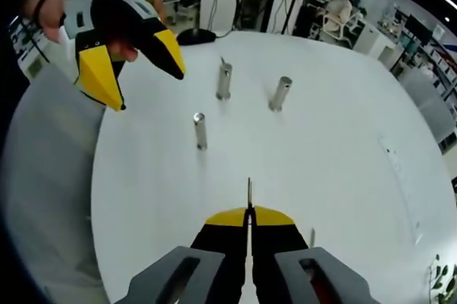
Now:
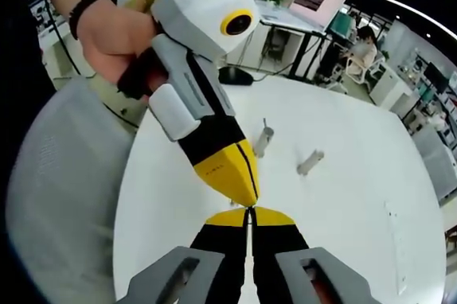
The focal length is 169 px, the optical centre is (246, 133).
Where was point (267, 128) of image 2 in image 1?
[226, 64]
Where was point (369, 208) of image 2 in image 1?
[363, 145]
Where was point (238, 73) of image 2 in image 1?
[201, 32]
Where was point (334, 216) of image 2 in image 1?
[324, 154]
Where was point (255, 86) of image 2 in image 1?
[220, 41]
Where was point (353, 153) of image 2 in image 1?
[335, 91]
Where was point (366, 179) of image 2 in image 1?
[354, 115]
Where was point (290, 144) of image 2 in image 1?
[259, 85]
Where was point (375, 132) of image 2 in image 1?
[357, 73]
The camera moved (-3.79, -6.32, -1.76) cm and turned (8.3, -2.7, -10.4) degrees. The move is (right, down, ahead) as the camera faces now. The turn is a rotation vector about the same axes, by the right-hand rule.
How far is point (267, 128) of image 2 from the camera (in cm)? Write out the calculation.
Match in image 1: (226, 64)
Lens distortion: too large to triangulate
Depth ≈ 27.3 cm
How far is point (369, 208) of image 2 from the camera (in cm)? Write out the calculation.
Match in image 1: (363, 145)
Lens distortion: too large to triangulate
Depth ≈ 28.4 cm
